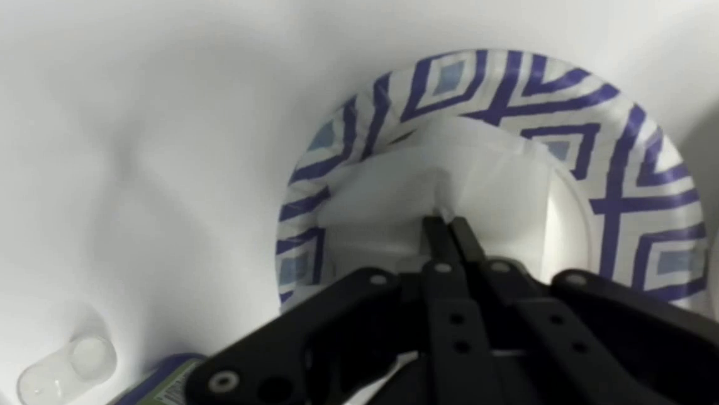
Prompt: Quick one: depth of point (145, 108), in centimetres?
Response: In camera coordinates, point (145, 108) has a depth of 21.2 centimetres.

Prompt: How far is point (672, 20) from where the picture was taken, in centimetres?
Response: In this image, the depth of point (672, 20) is roughly 18.5 centimetres.

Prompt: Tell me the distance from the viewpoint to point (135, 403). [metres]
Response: Relative to the camera, point (135, 403) sits at a depth of 0.174 metres.

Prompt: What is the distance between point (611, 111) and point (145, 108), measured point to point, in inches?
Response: In the real scene, point (611, 111) and point (145, 108) are separated by 7.8 inches, point to point.

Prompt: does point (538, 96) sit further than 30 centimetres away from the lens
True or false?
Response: false

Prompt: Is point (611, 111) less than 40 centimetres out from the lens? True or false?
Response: true

